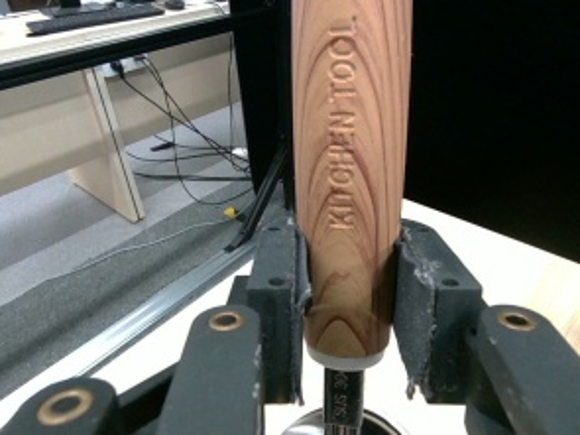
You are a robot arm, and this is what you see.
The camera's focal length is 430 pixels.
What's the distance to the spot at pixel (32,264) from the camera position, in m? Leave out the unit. 1.68
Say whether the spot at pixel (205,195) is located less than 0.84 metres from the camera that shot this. no
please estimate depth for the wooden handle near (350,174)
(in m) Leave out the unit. 0.09
